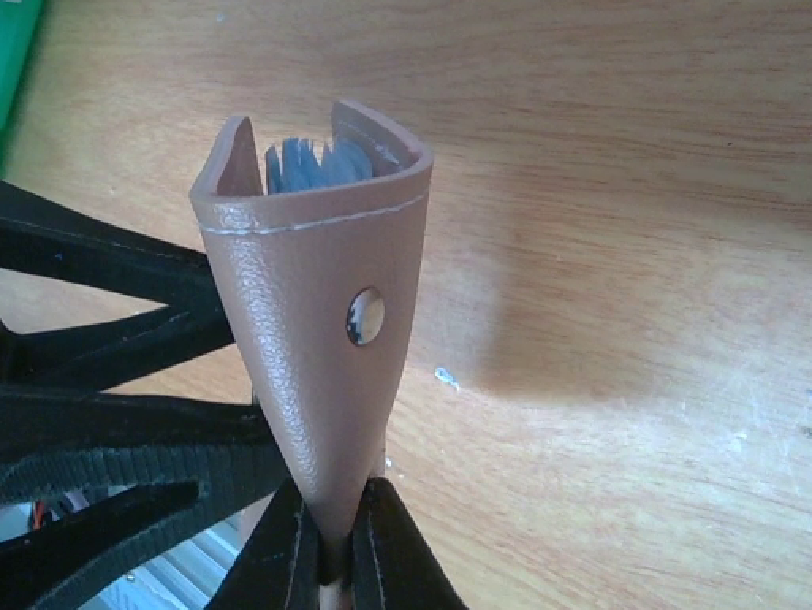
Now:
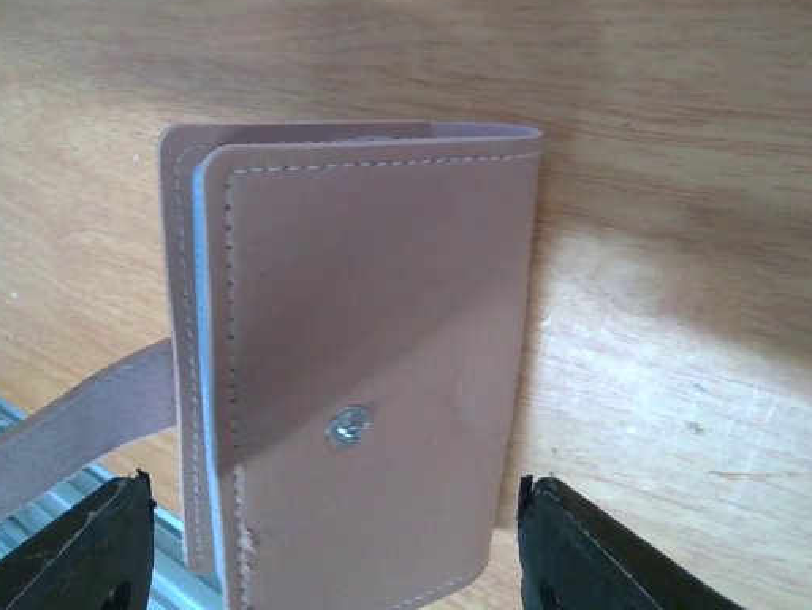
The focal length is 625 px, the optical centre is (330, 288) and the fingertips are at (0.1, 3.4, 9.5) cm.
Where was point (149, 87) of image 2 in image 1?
[268, 123]
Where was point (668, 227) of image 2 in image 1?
[773, 238]
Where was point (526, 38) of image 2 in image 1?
[626, 68]
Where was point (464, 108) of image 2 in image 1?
[568, 133]
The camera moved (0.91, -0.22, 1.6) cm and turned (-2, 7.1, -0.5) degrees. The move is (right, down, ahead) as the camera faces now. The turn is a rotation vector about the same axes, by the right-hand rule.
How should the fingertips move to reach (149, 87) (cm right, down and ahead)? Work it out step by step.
Match in image 1: (268, 123)
Lens distortion: small
Without the rotation = (268, 123) rotated by (2, -7.1, 0.5) degrees = (189, 95)
Disparity in x = 189 - 149 = 40 px
Pixels from centre = 189 - 330 = -141 px
Depth = (focal length * move right - pixels from centre * move ahead) / disparity = (625 * 0.91 - (-141) * 1.6) / 40 = (568.75 - (-225.6)) / 40 = 794.35 / 40 = 19.9 cm
Right of the camera = (x - centre x) * depth / focal length = (149 - 330) * 19.9 / 625 = -5.8 cm
Down from the camera = (y - centre y) * depth / focal length = (87 - 288) * 19.9 / 625 = -6.4 cm
From the fingertips = (right, down, depth) - fingertips = (-5.8, -6.4, 19.9) - (0.1, 3.4, 9.5) = (-5.9, -9.8, 10.4) cm
Would the fingertips close on that exact spot? no
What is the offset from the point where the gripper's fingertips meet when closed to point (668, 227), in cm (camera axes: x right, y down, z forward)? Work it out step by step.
Match in image 1: (773, 238)
Lens distortion: small
Without the rotation = (773, 238) rotated by (2, -7.1, 0.5) degrees = (667, 224)
Disparity in y = 224 - 227 = -3 px, too small to triangulate
Estimated depth: about 12.0 cm
Right of the camera = (x - centre x) * depth / focal length = (668 - 330) * 12.0 / 625 = 6.5 cm
Down from the camera = (y - centre y) * depth / focal length = (227 - 288) * 12.0 / 625 = -1.2 cm
From the fingertips = (right, down, depth) - fingertips = (6.5, -1.2, 12.0) - (0.1, 3.4, 9.5) = (6.4, -4.6, 2.5) cm
Would the fingertips close on that exact spot? no
